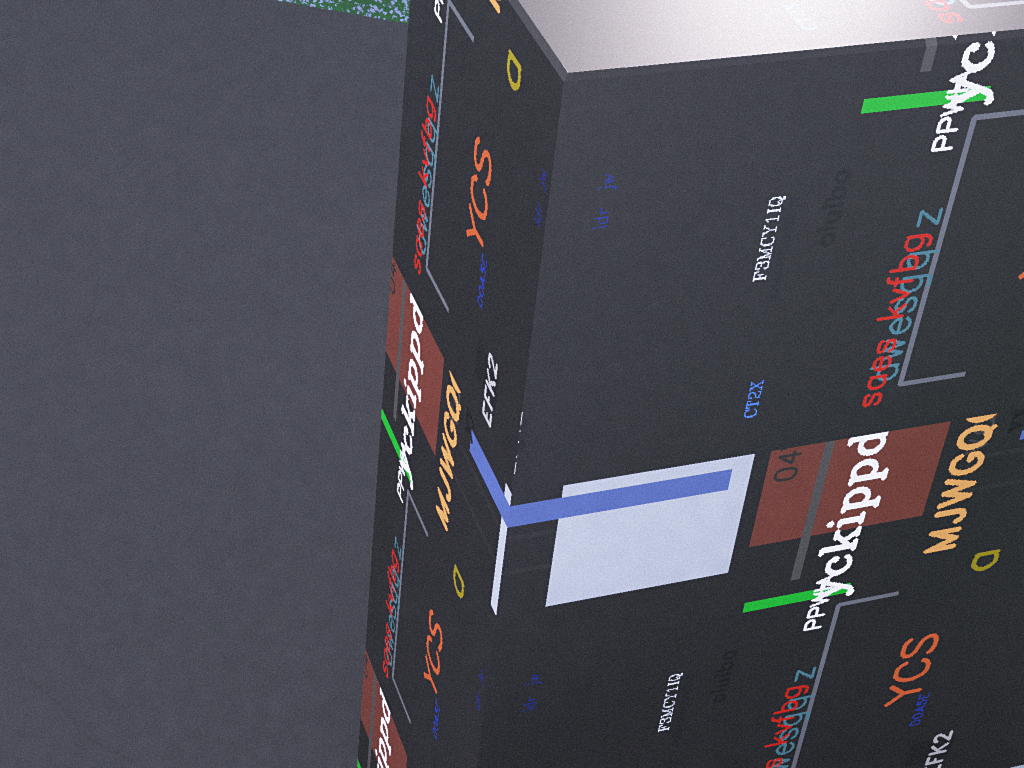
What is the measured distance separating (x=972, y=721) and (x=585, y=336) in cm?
14.1

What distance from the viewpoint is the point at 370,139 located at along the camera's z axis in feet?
2.172

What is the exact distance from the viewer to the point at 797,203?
10.86 inches

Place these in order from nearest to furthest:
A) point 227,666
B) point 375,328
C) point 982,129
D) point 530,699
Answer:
point 982,129 < point 530,699 < point 227,666 < point 375,328

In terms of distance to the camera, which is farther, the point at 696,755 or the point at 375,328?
the point at 375,328

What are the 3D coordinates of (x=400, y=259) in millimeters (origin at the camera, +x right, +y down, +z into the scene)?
(-19, -21, 333)

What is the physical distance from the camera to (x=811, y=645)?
342mm

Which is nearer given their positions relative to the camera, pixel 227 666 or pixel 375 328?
pixel 227 666

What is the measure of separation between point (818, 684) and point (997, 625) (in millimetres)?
35

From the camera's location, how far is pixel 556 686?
0.325 m

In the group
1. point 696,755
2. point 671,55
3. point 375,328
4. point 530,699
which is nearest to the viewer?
point 671,55

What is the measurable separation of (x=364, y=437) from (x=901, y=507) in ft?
0.794

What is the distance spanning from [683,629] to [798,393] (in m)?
0.050

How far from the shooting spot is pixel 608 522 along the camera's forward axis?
0.998ft

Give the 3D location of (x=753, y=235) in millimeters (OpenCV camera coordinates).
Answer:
(34, -21, 277)

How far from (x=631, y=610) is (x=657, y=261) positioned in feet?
0.230

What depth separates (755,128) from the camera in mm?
265

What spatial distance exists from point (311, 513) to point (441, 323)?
0.697 feet

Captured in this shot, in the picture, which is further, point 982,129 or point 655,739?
point 655,739

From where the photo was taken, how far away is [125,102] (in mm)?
666

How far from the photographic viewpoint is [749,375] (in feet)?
0.966

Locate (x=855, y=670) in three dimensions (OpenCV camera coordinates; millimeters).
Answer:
(61, 51, 351)

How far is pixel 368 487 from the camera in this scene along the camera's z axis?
0.529 m
